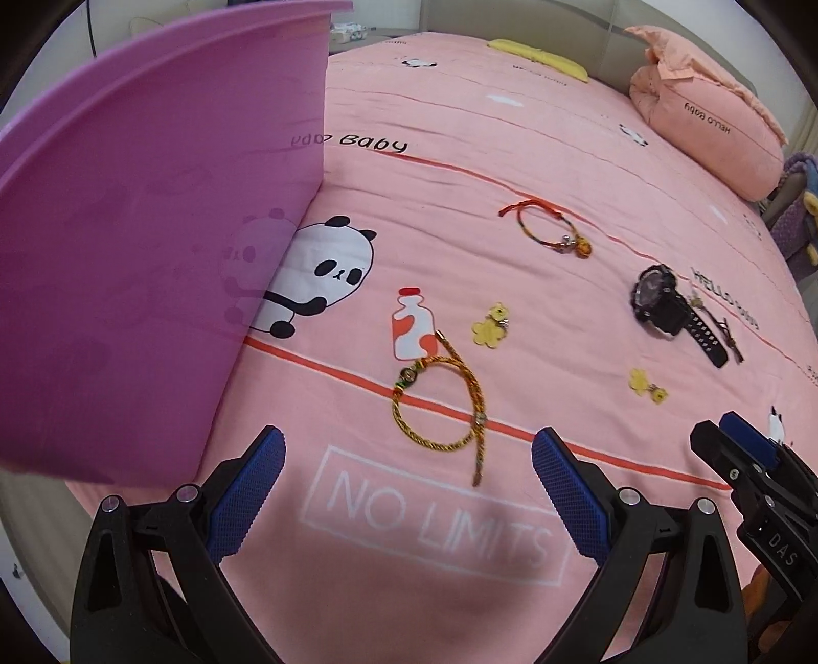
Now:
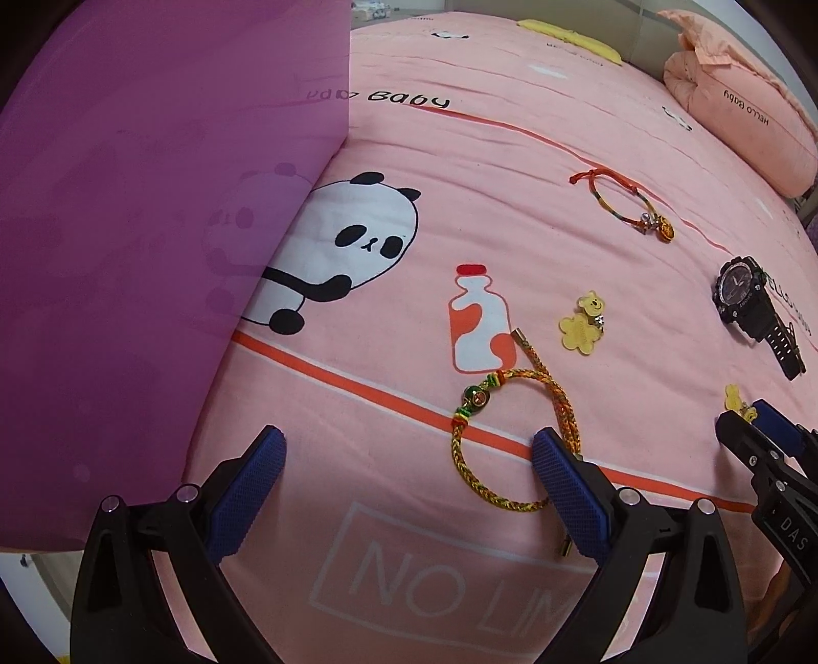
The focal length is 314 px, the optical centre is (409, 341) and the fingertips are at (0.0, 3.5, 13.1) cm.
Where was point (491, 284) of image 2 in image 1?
[423, 301]
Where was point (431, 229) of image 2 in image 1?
[383, 262]
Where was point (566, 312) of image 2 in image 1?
[478, 319]
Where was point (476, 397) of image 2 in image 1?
[408, 375]
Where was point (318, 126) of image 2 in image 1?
[300, 173]
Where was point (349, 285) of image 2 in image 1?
[325, 304]
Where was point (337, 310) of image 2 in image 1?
[317, 321]
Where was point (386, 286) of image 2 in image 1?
[350, 304]
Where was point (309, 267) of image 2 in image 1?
[296, 291]
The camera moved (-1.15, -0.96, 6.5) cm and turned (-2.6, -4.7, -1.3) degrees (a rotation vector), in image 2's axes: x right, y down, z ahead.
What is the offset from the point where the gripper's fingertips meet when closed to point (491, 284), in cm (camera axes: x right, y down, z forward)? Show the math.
Match in image 1: (423, 301)
Lens distortion: too large to triangulate
Depth by eye ~ 14.1 cm
Right of the camera = (x - centre x) * depth / focal length = (491 - 409) * 14.1 / 314 = 3.7 cm
Down from the camera = (y - centre y) * depth / focal length = (284 - 341) * 14.1 / 314 = -2.6 cm
Offset = (right, down, depth) - fingertips = (3.7, -2.6, 14.1) - (0.0, 3.5, 13.1) = (3.7, -6.1, 1.0) cm
Between the fingers? no
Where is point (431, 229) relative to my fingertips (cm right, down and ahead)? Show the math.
Match in image 1: (383, 262)
Lens distortion: too large to triangulate
Depth by eye ~ 15.7 cm
Right of the camera ~ 1.2 cm
Down from the camera ~ -5.9 cm
Offset = (right, down, depth) - fingertips = (1.2, -5.9, 15.7) - (0.0, 3.5, 13.1) = (1.2, -9.4, 2.6) cm
Between the fingers? no
